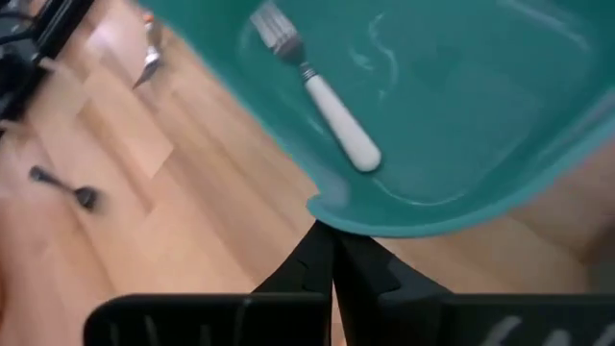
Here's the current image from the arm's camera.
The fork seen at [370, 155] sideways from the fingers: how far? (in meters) Right 0.028 m.
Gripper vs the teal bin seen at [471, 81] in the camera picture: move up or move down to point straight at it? Up.
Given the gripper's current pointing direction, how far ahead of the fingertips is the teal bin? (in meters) 0.096 m.
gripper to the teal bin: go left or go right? Right.
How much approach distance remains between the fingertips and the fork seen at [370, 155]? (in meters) 0.084 m.
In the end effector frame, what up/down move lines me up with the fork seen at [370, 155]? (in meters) Up 0.001 m.
